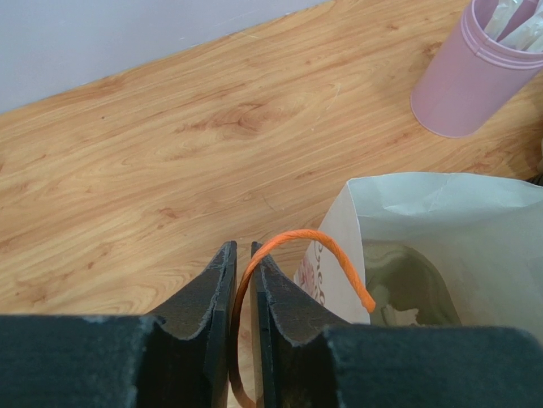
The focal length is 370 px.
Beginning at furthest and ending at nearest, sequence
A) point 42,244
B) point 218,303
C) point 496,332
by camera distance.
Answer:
1. point 42,244
2. point 218,303
3. point 496,332

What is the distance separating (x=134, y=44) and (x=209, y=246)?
0.304 m

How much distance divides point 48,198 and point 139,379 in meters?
0.515

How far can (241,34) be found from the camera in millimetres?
564

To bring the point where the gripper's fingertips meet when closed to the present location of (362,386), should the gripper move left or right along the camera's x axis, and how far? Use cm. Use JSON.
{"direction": "right", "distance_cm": 1.9}

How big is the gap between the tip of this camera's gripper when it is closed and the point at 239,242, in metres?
0.307

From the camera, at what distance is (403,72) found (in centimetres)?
55.3

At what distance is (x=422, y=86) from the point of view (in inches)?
19.69

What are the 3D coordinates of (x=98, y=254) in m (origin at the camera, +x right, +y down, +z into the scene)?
(-0.215, 0.062, 0.439)

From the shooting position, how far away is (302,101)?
20.80 inches

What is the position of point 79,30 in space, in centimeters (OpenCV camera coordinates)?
(-24.4, -22.0, 44.8)

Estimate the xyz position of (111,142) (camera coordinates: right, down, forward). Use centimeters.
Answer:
(-22.2, -8.5, 49.2)

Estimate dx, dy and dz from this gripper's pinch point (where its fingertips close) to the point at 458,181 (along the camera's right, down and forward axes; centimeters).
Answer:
(12.1, -3.3, 7.5)

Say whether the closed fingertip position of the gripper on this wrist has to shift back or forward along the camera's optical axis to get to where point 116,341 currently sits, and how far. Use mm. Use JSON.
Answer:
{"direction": "back", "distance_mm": 118}

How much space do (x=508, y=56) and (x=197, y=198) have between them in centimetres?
37.1

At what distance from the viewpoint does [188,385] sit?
0.051m

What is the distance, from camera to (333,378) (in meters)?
0.032

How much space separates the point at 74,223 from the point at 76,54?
0.227 metres

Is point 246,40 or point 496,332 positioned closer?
point 496,332

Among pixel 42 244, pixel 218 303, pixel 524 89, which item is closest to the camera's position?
pixel 218 303

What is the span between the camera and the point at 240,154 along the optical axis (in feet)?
1.623

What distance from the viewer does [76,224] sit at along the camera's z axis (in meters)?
0.450

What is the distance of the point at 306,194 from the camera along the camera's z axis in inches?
18.88

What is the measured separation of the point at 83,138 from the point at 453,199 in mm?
463

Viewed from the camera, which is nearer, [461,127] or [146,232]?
[146,232]

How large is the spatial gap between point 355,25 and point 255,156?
275 mm

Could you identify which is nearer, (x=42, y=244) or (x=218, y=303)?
(x=218, y=303)
